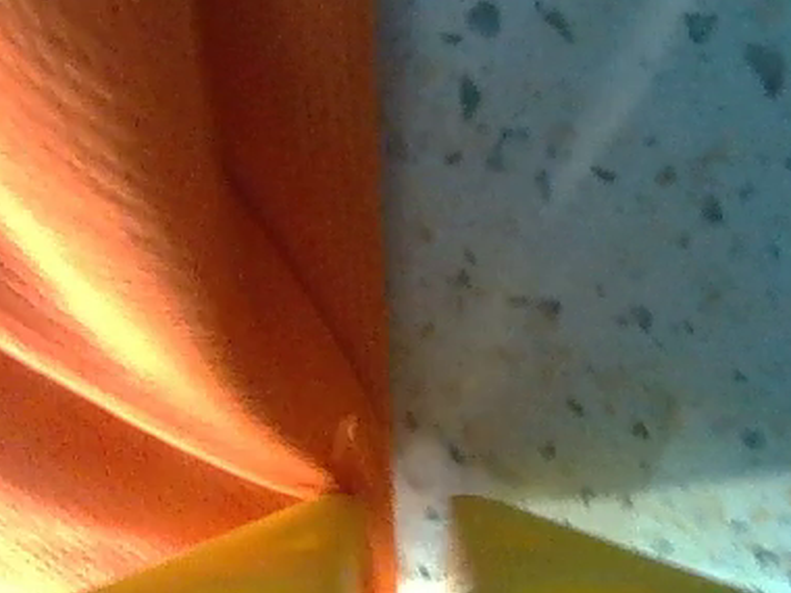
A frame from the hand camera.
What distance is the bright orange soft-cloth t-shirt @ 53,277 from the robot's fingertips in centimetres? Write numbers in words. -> five centimetres
